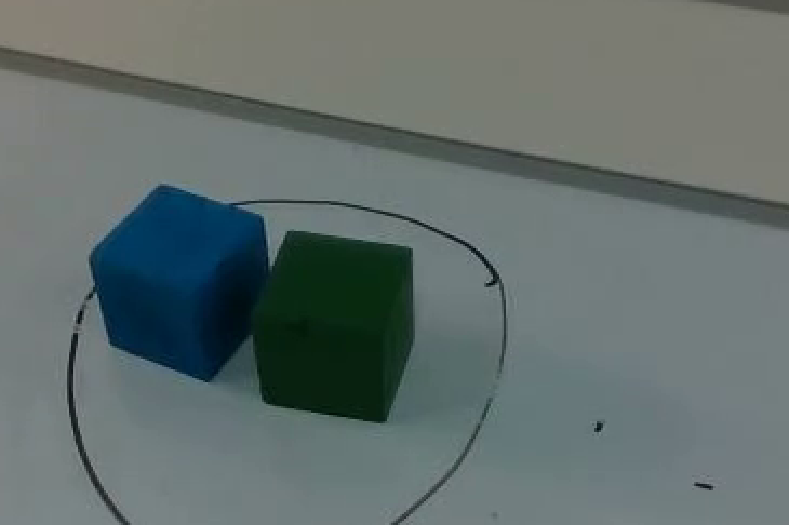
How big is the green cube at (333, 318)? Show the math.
Real span ≈ 6.7 cm
Edges: (318, 413), (347, 238)
Span in pixels = √((347 - 318)² + (413 - 238)²) = 177 px
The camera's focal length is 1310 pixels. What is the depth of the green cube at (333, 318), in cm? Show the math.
Depth = focal length × real span / span in pixels = 1310 × 6.7 / 177 = 49.6 cm
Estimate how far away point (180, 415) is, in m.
0.510
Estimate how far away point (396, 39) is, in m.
0.685
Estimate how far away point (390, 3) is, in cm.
71.0
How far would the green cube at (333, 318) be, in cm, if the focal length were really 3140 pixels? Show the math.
Depth = focal length × real span / span in pixels = 3140 × 6.7 / 177 = 118.9 cm
